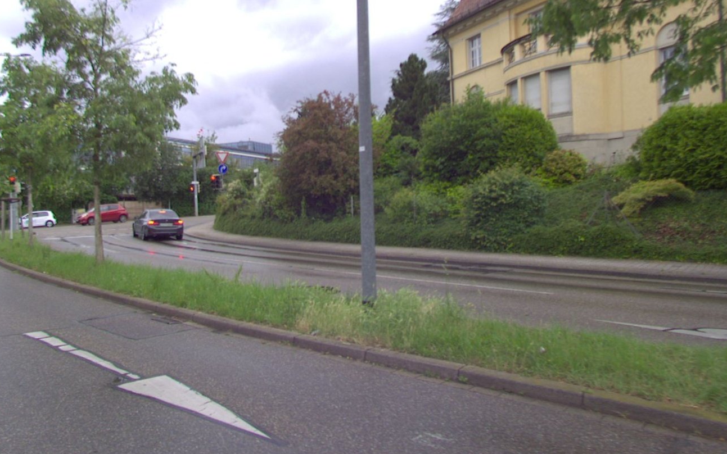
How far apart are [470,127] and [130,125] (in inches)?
489

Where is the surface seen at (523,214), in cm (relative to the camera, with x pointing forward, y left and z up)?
(1627, -445, 36)

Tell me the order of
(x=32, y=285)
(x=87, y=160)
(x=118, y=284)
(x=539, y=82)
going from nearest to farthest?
(x=118, y=284)
(x=32, y=285)
(x=87, y=160)
(x=539, y=82)

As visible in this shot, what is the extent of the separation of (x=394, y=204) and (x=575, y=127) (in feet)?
27.5

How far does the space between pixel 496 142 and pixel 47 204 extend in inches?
1832

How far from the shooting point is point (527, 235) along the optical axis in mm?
16100

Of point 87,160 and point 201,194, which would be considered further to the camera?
point 201,194

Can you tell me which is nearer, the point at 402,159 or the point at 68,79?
the point at 68,79

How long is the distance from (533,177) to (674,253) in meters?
4.26

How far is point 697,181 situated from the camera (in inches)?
619

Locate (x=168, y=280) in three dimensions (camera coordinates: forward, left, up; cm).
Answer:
(916, 327, -87)

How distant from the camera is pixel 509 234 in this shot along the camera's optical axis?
1640cm

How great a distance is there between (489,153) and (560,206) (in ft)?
10.4

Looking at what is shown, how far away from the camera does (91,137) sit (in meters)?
11.2

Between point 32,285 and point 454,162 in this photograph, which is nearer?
point 32,285

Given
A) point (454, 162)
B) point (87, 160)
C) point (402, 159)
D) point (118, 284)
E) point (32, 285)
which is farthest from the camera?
point (402, 159)

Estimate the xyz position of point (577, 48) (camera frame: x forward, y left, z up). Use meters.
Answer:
(5.11, -1.87, 1.54)

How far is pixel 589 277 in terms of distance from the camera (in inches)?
494

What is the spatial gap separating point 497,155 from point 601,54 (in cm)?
1357

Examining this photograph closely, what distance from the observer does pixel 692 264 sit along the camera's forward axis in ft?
43.9

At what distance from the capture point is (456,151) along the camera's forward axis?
20612mm

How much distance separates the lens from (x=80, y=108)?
12.1 metres

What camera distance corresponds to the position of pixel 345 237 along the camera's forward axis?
20.8 m
